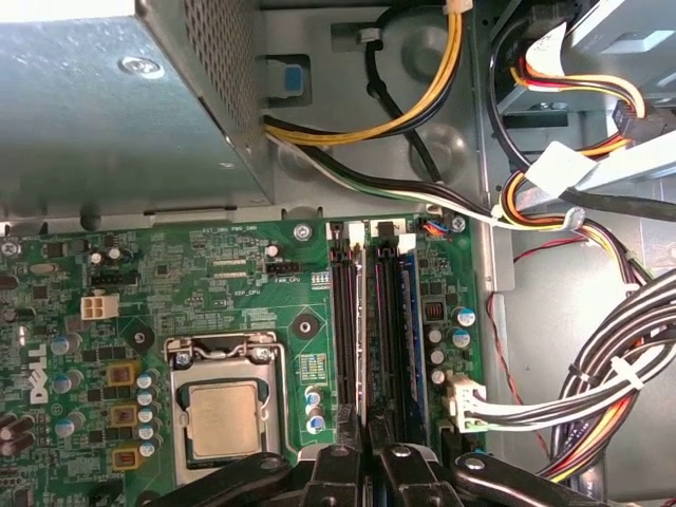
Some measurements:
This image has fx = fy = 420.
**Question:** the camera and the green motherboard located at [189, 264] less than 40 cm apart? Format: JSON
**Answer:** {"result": true}

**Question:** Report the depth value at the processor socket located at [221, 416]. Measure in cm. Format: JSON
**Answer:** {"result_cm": 18.5}

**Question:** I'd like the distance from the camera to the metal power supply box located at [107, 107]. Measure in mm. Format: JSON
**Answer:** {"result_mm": 79}

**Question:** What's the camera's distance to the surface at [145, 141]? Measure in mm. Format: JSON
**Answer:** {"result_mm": 100}

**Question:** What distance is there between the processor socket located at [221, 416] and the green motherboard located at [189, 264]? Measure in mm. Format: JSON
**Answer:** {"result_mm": 70}

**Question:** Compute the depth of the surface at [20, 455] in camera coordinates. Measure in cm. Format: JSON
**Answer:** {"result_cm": 18.5}

